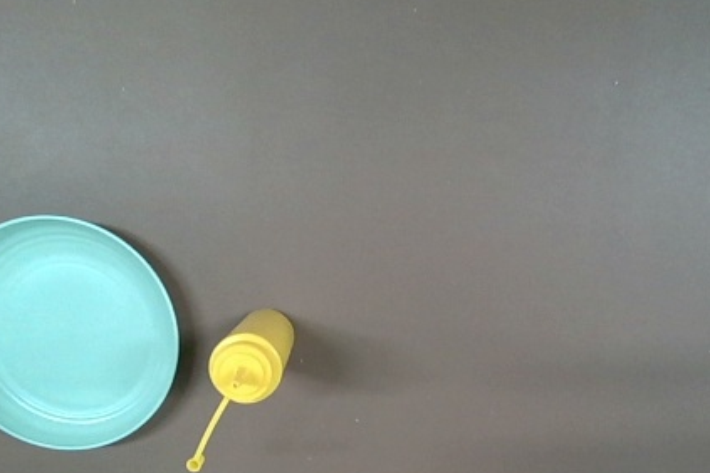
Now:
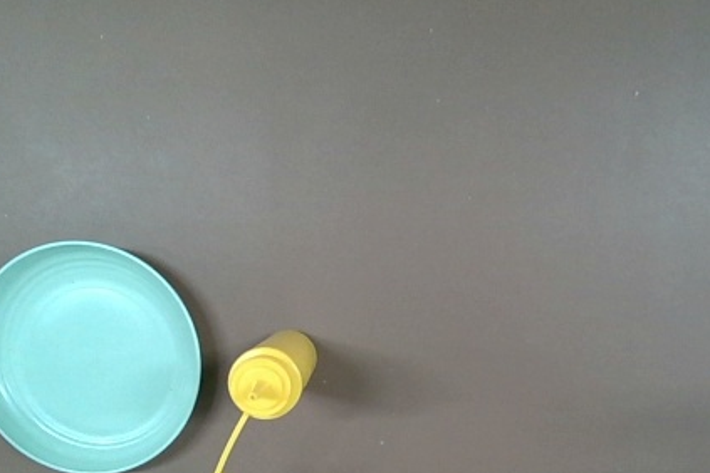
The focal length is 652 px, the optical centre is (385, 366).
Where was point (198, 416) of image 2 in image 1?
[176, 392]
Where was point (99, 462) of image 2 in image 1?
[76, 436]
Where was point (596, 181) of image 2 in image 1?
[574, 169]
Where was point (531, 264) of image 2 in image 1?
[507, 249]
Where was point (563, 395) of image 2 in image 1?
[534, 377]
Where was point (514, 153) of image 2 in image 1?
[494, 138]
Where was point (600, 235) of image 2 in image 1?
[575, 222]
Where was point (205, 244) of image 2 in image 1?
[183, 220]
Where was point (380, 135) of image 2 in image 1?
[361, 115]
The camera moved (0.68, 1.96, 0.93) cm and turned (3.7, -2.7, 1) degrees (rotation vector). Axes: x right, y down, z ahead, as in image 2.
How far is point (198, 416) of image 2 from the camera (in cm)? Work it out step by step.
Match in image 1: (176, 392)
Lens distortion: small
Without the rotation = (176, 392) rotated by (-3.7, 2.7, -1) degrees = (209, 437)
Disparity in y = 437 − 416 = 21 px
Pixels from centre = 437 − 366 = 71 px
Depth = (focal length × move down − pixels from centre × move ahead) ÷ disparity = (652 × 1.96 − 71 × 0.93) ÷ 21 = (1277.92 − 66.03) ÷ 21 = 1211.89 ÷ 21 = 57.7 cm
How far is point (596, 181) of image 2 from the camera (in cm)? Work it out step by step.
Match in image 1: (574, 169)
Lens distortion: small
Without the rotation = (574, 169) rotated by (-3.7, 2.7, -1) degrees = (601, 208)
Disparity in y = 208 − 181 = 27 px
Pixels from centre = 208 − 366 = -158 px
Depth = (focal length × move down − pixels from centre × move ahead) ÷ disparity = (652 × 1.96 − (-158) × 0.93) ÷ 27 = (1277.92 − (-146.94)) ÷ 27 = 1424.86 ÷ 27 = 52.8 cm
